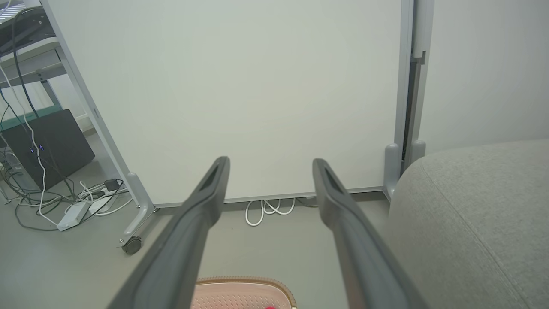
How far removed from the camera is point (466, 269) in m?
0.231

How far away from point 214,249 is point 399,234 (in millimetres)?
575

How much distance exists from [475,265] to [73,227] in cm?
142.7

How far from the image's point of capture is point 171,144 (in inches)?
29.04

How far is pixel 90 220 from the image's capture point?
1006mm

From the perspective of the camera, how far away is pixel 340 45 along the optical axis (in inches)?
21.42

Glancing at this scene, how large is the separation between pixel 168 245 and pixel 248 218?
795 millimetres

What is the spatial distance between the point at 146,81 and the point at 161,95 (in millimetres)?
57

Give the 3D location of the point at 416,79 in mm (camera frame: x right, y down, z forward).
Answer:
(399, -205, 567)

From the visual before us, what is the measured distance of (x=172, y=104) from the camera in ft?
2.197

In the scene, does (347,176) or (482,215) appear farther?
(347,176)

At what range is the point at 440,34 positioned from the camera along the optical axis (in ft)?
1.670

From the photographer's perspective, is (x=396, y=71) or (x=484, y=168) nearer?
(x=484, y=168)

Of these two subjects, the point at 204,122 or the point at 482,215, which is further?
the point at 204,122

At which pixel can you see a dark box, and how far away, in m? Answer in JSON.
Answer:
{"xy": [47, 145], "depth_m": 1.439}

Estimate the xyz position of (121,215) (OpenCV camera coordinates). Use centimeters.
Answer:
(-73.6, 30.1, 100.3)

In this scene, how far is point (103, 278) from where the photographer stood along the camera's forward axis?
688 millimetres

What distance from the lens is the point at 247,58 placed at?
0.583 m
